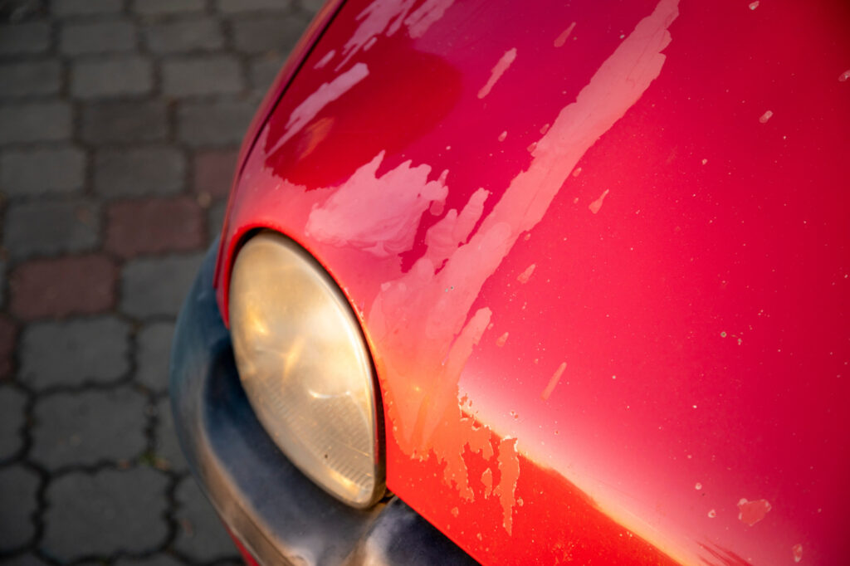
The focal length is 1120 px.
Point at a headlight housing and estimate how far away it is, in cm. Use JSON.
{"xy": [306, 366], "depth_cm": 112.4}
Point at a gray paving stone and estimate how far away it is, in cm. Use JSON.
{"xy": [105, 511], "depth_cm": 178.4}
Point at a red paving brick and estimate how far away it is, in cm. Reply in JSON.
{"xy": [63, 286], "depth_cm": 209.8}
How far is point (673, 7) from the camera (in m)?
1.07
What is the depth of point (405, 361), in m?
1.04
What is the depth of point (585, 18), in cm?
108.2
